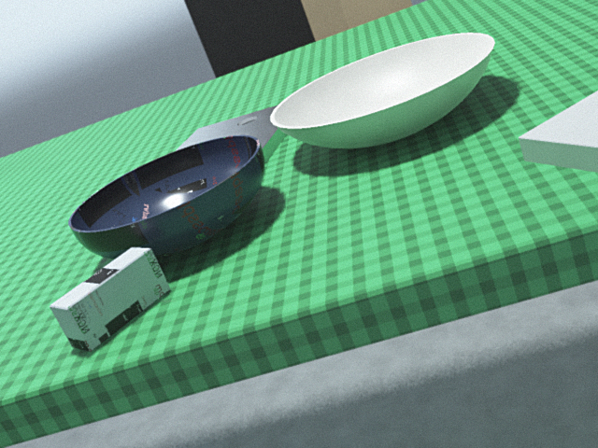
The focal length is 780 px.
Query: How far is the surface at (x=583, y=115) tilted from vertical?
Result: approximately 90°
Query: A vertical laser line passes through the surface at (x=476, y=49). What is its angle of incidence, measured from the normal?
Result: approximately 55°
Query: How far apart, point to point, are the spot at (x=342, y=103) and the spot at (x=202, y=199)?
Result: approximately 23.1 centimeters
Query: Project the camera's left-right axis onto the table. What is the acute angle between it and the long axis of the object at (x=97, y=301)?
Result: approximately 50°
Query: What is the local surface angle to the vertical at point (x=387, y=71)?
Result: approximately 41°
